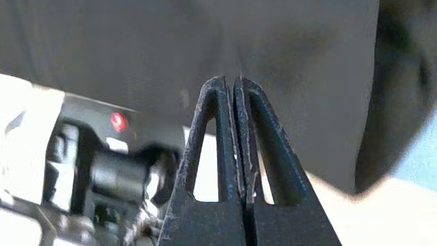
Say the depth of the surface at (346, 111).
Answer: Looks like 23 cm.
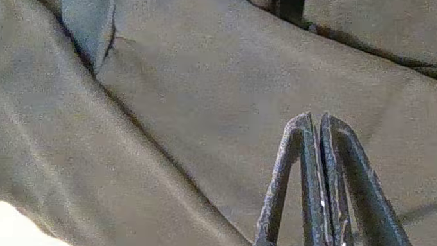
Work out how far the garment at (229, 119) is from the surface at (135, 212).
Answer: The distance is about 12 cm.
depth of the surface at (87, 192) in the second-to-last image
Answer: Around 83 cm.
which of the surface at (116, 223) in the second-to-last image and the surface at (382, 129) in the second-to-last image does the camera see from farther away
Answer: The surface at (116, 223) in the second-to-last image is deeper.
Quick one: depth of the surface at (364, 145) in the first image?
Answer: It's roughly 25 cm from the lens.
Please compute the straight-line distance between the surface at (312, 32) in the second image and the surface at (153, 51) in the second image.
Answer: Somewhere around 12 cm.
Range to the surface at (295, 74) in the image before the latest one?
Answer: Somewhere near 24 cm.
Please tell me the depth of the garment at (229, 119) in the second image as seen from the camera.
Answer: The depth is 29 cm.
